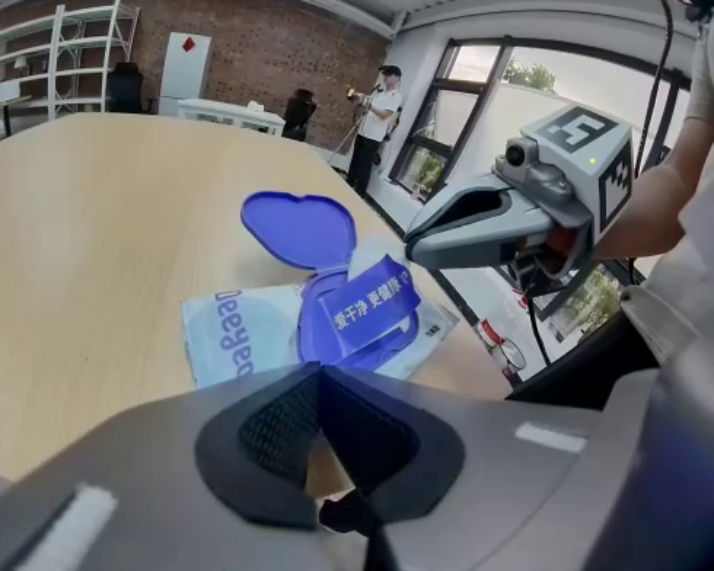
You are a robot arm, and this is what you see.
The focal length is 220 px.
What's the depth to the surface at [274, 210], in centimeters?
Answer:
Looks like 16.7 cm.
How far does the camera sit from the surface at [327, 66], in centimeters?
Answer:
It's about 247.6 cm away.
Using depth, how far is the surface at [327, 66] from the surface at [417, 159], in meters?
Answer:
About 2.141 m, straight-line.
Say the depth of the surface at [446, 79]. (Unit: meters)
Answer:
I'd estimate 2.117 m.
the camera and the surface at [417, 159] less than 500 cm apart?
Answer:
yes
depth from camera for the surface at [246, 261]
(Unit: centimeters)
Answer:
20.1 cm, roughly.
